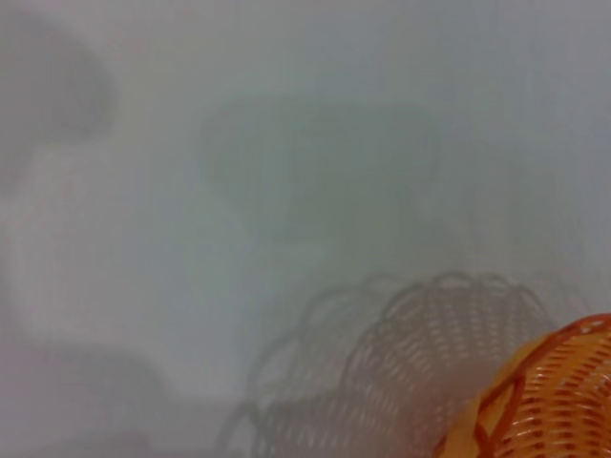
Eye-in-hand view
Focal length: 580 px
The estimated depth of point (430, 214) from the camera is 250 mm.
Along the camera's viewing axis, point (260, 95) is 201 mm out.
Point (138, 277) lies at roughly 166 mm from the camera.
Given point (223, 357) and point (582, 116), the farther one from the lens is point (582, 116).
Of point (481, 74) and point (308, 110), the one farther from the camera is point (481, 74).
